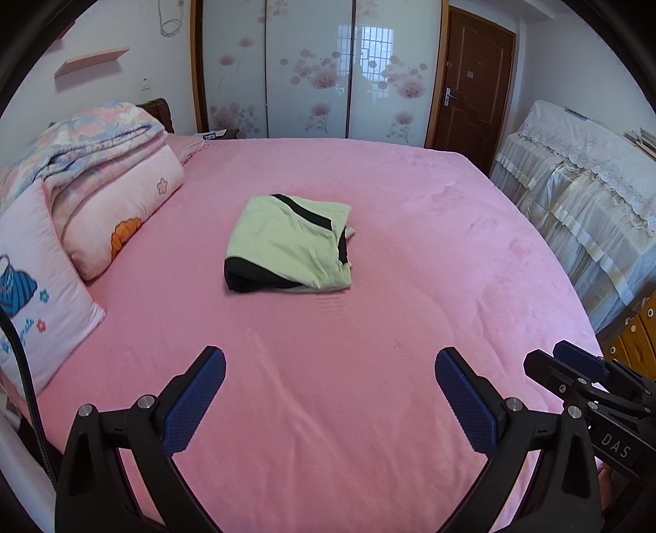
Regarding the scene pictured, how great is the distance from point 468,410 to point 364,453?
0.292 m

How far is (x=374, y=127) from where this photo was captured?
5.926ft

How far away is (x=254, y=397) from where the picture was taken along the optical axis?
0.344 metres

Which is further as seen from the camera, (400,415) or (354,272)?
(354,272)

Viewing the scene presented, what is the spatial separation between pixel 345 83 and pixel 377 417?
214.1 cm

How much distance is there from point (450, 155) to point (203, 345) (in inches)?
61.60

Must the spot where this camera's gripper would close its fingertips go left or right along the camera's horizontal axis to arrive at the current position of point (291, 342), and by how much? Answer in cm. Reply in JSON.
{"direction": "left", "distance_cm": 6.0}

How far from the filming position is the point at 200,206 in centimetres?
75.2

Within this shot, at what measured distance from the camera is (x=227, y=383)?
13.96 inches

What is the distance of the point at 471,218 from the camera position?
73.8 cm

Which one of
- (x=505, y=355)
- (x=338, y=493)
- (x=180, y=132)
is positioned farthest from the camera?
(x=180, y=132)

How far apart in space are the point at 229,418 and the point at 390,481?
0.250 meters

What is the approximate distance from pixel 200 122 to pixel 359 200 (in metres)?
2.016

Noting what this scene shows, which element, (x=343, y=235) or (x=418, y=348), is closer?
(x=418, y=348)

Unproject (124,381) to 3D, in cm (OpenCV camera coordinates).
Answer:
(-37.4, 19.1, 32.5)

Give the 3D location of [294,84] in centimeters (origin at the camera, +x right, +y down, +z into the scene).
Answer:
(-26.0, -157.0, 158.3)

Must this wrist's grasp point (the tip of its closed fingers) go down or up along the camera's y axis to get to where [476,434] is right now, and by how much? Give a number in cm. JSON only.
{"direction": "down", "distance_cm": 1.9}

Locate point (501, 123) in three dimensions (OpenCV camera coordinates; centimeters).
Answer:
(199.5, -177.7, 195.0)

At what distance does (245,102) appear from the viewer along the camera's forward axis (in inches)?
67.24

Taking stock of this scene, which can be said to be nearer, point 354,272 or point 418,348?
point 418,348

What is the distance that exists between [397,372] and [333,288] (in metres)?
0.205

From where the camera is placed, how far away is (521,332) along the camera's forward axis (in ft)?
1.381

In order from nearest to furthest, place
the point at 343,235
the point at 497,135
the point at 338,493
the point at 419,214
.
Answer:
the point at 338,493 → the point at 343,235 → the point at 419,214 → the point at 497,135

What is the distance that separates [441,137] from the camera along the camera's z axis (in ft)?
7.388

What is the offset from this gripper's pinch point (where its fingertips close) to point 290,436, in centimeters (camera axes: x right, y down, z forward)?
(-5.1, 18.8, 17.4)

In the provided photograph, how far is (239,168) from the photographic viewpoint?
0.995 metres

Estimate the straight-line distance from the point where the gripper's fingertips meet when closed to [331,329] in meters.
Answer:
0.311
